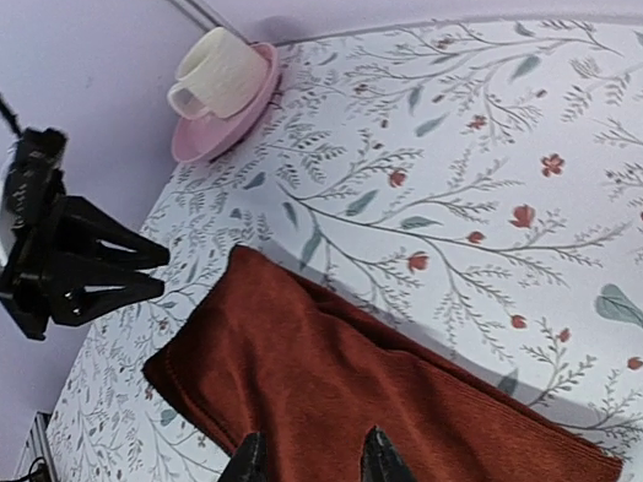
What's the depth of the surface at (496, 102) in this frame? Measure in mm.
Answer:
279
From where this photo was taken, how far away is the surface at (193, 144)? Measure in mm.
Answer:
563
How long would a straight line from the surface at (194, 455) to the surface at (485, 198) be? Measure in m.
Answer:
0.305
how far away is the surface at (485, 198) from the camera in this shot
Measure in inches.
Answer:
10.0
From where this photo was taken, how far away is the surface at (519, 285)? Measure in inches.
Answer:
8.5
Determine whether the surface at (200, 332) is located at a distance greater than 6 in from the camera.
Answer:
Yes.
